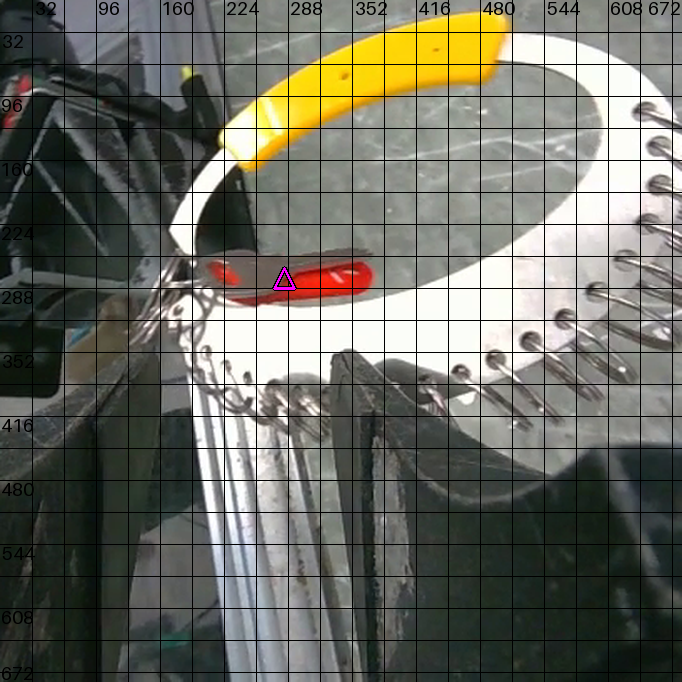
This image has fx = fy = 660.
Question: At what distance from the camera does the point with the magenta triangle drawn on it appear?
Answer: 0.182 m

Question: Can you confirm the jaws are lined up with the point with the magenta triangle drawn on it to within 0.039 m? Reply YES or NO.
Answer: YES

